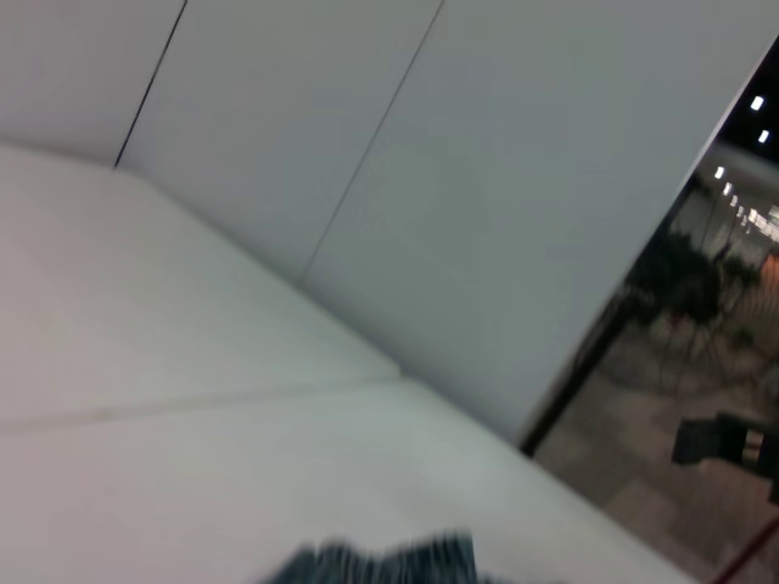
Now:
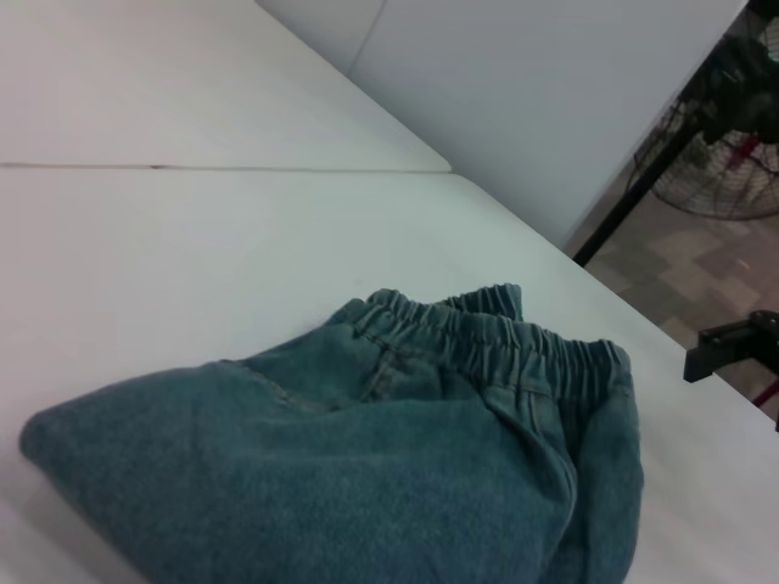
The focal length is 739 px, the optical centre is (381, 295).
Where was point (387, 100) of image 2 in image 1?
[336, 303]
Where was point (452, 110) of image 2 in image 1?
[398, 311]
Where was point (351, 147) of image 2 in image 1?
[301, 362]
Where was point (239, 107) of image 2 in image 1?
[188, 334]
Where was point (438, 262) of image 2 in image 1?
[393, 484]
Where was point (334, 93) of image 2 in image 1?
[283, 303]
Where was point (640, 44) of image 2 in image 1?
[569, 251]
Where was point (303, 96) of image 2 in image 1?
[253, 312]
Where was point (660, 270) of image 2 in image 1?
[616, 431]
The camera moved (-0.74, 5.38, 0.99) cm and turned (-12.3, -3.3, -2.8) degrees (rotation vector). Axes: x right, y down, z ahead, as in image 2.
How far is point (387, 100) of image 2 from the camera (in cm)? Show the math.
Same point in image 1: (336, 303)
Lens distortion: small
Without the rotation = (336, 303) rotated by (12.3, 3.3, 2.8) degrees = (382, 141)
Shift in y = 141 - 100 = 41 px
Pixels from centre = 141 - 295 = -154 px
Depth = (focal length * move down - pixels from centre * move ahead) / shift = (739 * 5.38 - (-154) * 0.99) / 41 = (3975.82 - (-152.46)) / 41 = 4128.28 / 41 = 100.7 cm
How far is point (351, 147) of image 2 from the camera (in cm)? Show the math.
Same point in image 1: (301, 362)
Lens distortion: small
Without the rotation = (301, 362) rotated by (12.3, 3.3, 2.8) degrees = (344, 200)
Shift in y = 200 - 147 = 53 px
Pixels from centre = 200 - 295 = -95 px
Depth = (focal length * move down - pixels from centre * move ahead) / shift = (739 * 5.38 - (-95) * 0.99) / 53 = (3975.82 - (-94.05)) / 53 = 4069.87 / 53 = 76.8 cm
